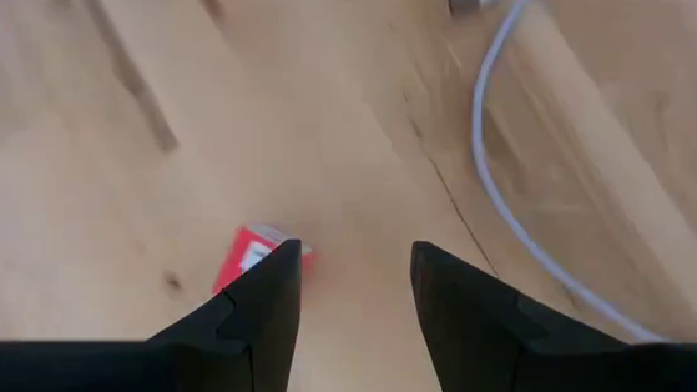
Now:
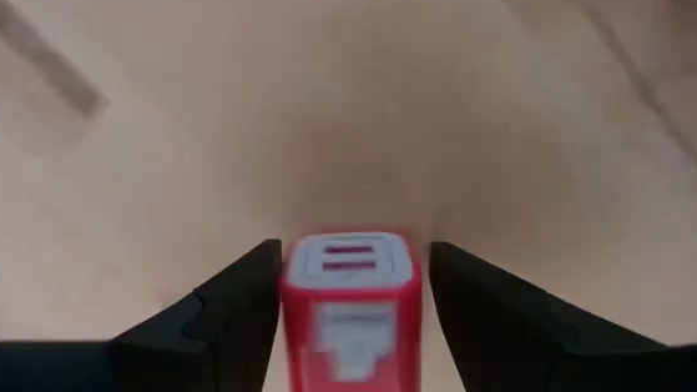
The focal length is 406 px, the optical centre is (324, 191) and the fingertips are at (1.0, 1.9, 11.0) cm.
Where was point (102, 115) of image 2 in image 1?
[173, 152]
